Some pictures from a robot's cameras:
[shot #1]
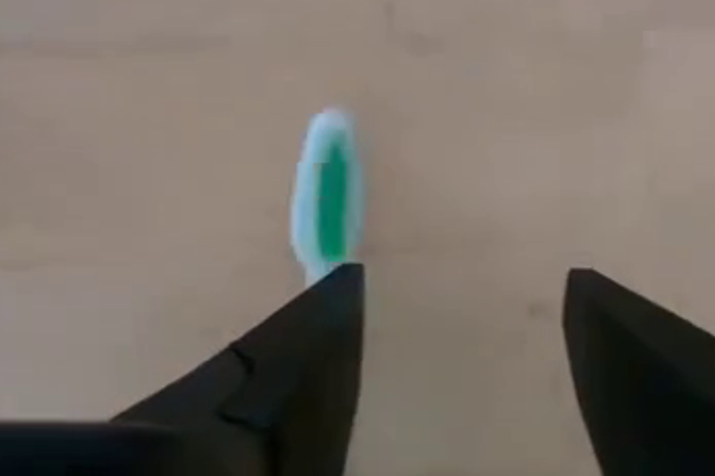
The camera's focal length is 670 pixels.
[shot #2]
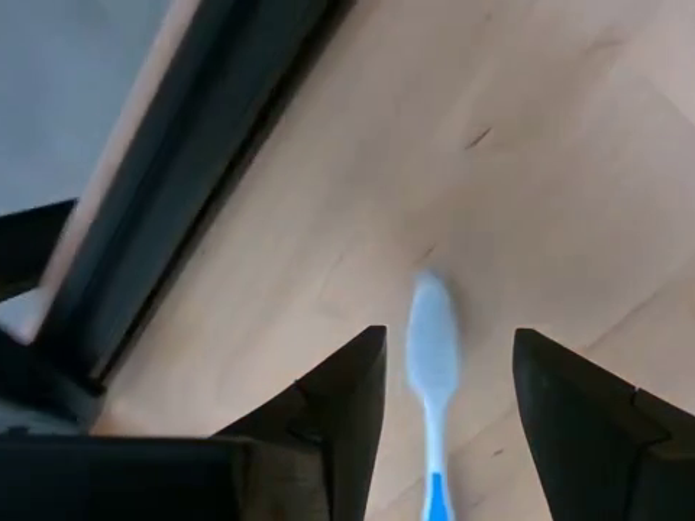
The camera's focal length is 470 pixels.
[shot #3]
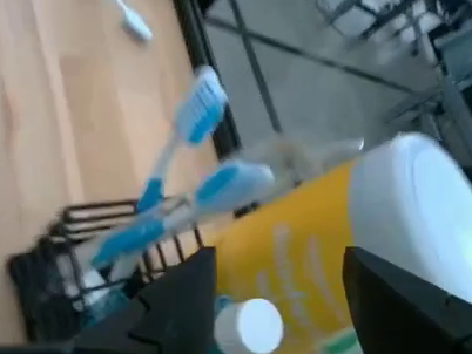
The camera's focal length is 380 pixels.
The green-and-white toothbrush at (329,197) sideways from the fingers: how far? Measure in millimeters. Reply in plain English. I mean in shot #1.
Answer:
Measured left/right from the fingertips, the green-and-white toothbrush at (329,197) sits 26 mm left.
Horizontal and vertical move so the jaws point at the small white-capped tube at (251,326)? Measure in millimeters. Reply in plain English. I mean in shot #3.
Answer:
Pointing the fingers straight at the small white-capped tube at (251,326) calls for a shift of 10 mm left and 46 mm down.
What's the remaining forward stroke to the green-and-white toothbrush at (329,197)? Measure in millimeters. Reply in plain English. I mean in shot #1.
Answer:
Counting only the direction the gripper points, the green-and-white toothbrush at (329,197) is ahead of the jaw tips by 38 mm.
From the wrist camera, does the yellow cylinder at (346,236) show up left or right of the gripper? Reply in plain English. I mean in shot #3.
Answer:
The side of the gripper that the yellow cylinder at (346,236) is on is the right.
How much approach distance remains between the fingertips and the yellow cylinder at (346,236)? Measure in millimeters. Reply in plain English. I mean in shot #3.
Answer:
Ignoring sideways offset, the yellow cylinder at (346,236) is ahead of the fingertips along the tool axis by 62 mm.
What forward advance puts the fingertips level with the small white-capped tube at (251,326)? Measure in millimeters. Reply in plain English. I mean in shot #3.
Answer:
The approach depth from the fingertips to the small white-capped tube at (251,326) is about 28 mm.
